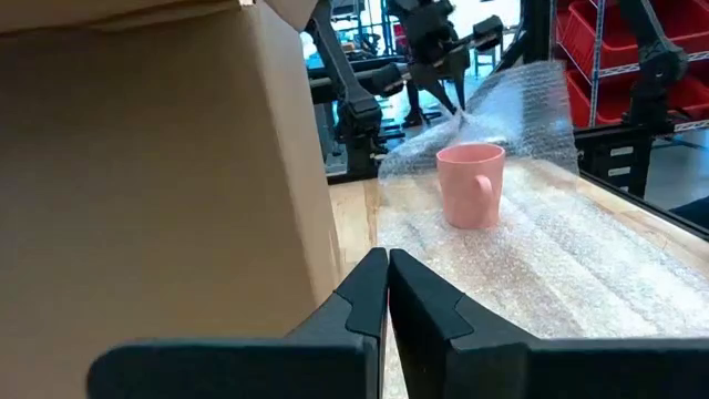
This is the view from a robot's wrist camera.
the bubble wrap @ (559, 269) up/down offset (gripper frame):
13 cm down
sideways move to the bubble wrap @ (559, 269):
19 cm right
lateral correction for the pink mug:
12 cm right
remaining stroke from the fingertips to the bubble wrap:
21 cm
